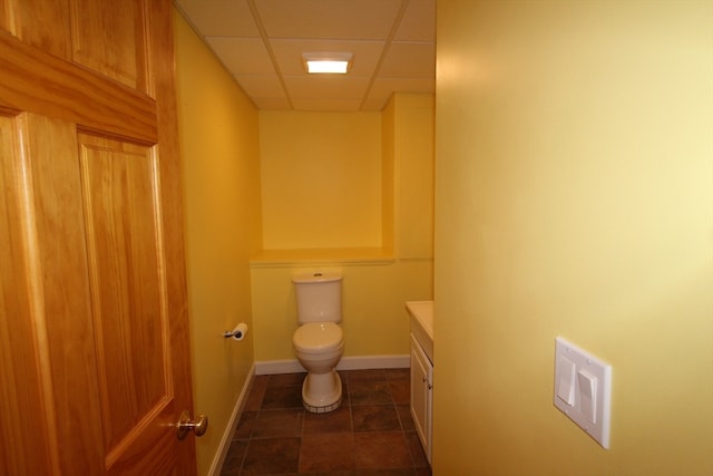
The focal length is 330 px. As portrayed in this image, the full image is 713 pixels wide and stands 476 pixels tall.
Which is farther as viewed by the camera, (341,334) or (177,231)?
(341,334)

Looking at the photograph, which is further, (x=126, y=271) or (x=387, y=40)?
(x=387, y=40)

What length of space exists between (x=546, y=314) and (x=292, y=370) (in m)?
2.63

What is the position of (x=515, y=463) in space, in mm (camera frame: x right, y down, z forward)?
(361, 512, 753)

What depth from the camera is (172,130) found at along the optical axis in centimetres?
89

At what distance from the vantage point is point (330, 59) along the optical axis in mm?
1947

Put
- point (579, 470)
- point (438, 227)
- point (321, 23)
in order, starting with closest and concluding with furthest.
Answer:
point (579, 470)
point (438, 227)
point (321, 23)

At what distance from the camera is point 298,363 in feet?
9.47

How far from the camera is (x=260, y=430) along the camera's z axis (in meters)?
2.17

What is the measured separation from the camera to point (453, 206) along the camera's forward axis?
105 centimetres

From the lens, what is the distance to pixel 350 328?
2.89 m

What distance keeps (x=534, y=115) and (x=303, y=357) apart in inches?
82.2

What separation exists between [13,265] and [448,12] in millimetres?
1230

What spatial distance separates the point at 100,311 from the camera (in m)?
0.65

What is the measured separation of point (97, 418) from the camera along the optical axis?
2.03ft

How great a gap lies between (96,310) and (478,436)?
0.99 m

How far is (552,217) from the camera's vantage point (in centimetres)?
61

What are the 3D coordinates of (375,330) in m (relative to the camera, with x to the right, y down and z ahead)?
(0.17, 0.81, 2.90)

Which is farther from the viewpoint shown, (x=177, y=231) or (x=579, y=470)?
(x=177, y=231)

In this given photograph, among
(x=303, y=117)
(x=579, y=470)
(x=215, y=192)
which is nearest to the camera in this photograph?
(x=579, y=470)

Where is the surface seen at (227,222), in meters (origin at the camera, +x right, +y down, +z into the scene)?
(-0.81, -0.10, 2.08)

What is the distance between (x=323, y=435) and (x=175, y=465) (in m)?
1.45

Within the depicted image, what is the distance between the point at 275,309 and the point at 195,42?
196 centimetres
